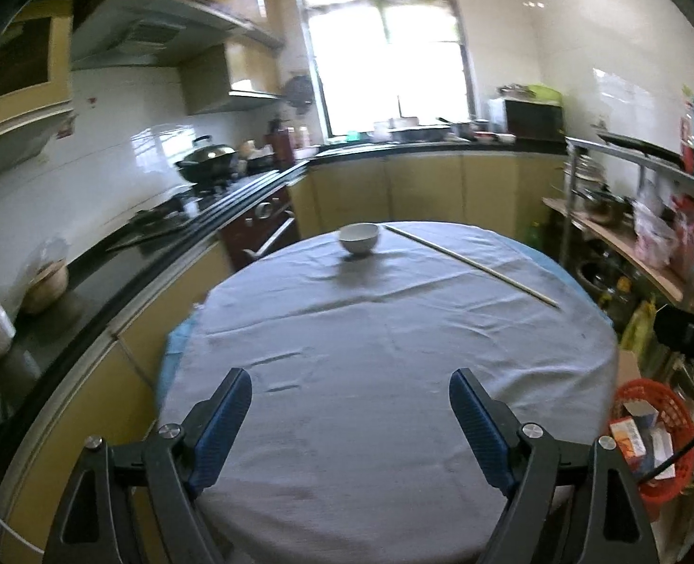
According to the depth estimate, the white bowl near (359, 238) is seventy-four centimetres from the camera.
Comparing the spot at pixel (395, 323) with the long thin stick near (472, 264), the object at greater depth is the long thin stick near (472, 264).
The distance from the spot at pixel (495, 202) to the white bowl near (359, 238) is one hundred fifteen centimetres.
